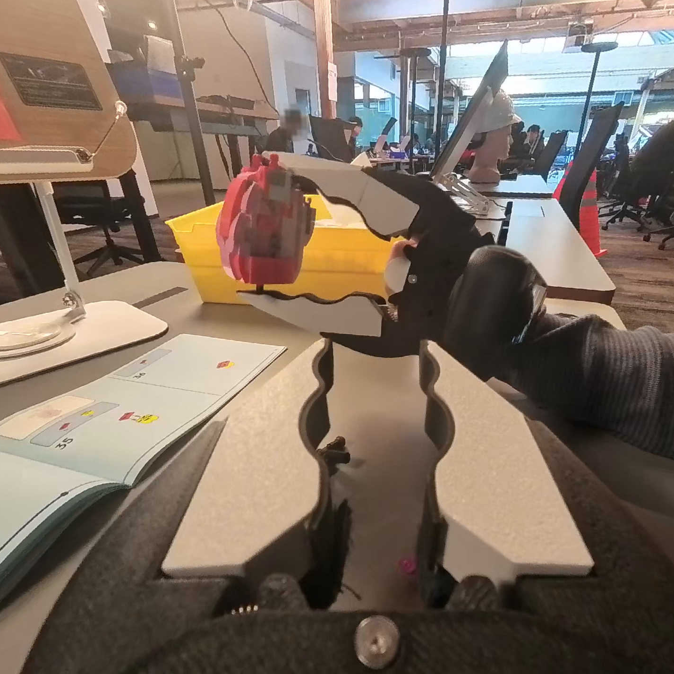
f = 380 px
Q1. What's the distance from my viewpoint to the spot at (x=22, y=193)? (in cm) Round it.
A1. Close to 253 centimeters.

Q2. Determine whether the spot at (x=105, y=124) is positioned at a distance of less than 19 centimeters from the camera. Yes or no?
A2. No

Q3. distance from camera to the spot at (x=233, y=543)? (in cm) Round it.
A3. 6 centimeters.

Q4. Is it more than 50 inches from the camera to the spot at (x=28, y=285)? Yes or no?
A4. Yes

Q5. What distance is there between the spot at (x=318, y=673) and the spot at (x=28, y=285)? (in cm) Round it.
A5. 321 centimeters or so.

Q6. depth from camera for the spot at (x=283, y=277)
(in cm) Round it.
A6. Roughly 25 centimeters from the viewpoint.

